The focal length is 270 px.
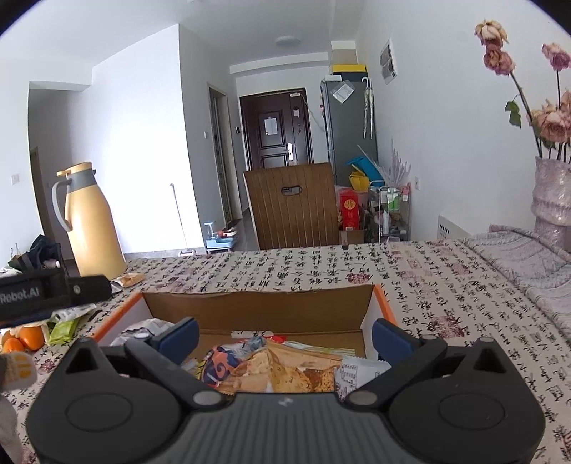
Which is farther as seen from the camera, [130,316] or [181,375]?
[130,316]

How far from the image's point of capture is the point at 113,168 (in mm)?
2537

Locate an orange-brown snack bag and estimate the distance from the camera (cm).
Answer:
[286,371], 18.5 cm

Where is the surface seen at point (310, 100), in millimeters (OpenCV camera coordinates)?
(415, -2723, 4023)

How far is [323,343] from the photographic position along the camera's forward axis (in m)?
0.318

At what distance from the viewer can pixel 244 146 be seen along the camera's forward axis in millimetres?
4463

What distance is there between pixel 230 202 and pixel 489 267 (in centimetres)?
379.4

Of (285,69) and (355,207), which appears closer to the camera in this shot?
(355,207)

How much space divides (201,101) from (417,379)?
3.431 m

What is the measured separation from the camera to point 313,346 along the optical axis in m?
0.312

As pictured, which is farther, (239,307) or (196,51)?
(196,51)

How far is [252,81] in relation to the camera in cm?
392.5

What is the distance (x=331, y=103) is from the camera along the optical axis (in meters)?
2.556

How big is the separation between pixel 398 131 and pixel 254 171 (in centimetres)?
147.5

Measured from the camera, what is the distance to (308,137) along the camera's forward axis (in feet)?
14.199

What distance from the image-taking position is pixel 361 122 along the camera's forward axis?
2.597 m

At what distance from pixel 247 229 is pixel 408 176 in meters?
2.294

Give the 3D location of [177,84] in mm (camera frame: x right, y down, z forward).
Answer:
(-1137, -1806, 2161)
